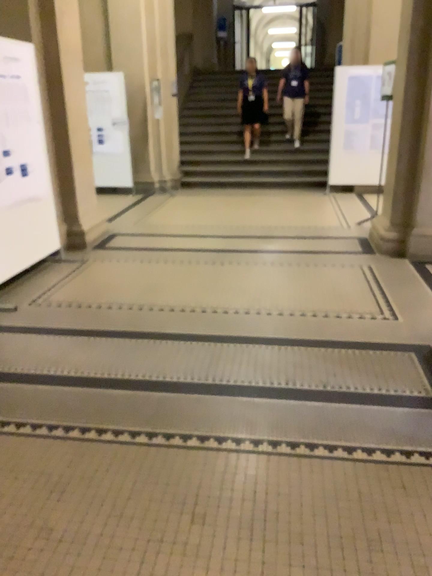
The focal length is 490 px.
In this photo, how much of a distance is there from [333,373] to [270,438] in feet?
2.30

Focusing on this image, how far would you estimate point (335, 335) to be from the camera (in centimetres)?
316

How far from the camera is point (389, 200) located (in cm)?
479

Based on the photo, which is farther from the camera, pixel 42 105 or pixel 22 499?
pixel 42 105

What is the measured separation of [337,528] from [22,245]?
3333 millimetres

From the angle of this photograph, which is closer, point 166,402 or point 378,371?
point 166,402

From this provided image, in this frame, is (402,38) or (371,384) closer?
(371,384)

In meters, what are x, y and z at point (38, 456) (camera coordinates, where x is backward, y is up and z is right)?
(-2.10, -0.76, -0.76)

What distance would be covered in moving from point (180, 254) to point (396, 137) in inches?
91.9

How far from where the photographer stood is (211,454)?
82.4 inches

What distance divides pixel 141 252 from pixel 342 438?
3.24m

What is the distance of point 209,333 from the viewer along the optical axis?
3230 mm

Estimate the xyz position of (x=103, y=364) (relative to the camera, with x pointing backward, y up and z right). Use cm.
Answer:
(-286, -49, -65)

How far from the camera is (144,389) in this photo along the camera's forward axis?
2584mm

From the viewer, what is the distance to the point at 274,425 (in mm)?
2270

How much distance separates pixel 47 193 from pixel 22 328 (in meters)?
1.56

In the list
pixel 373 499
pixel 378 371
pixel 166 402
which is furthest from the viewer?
pixel 378 371

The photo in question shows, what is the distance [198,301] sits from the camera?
12.3 feet

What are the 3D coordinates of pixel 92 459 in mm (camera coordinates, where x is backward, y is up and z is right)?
(-2082, -759, -526)

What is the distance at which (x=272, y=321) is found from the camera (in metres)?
3.37

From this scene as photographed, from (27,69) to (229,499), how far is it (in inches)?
148

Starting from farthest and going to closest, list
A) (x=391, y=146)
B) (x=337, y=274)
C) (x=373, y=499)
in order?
(x=391, y=146), (x=337, y=274), (x=373, y=499)

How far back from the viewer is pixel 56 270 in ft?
14.6
